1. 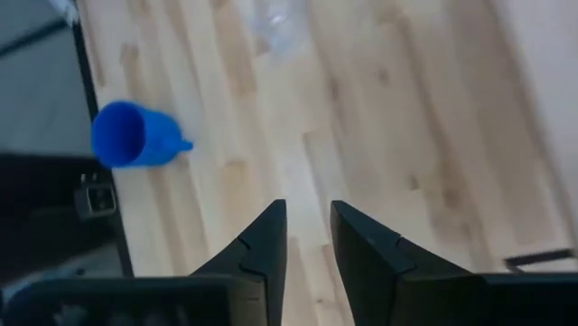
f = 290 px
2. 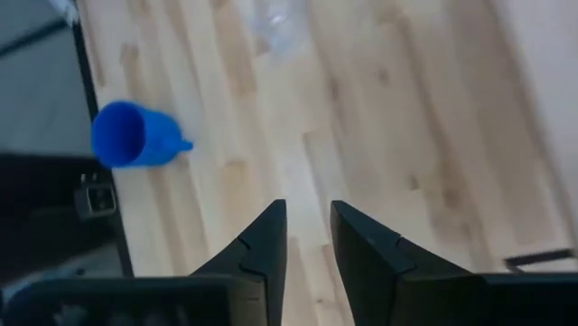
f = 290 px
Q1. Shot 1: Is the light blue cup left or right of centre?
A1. left

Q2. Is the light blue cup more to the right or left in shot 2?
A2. left

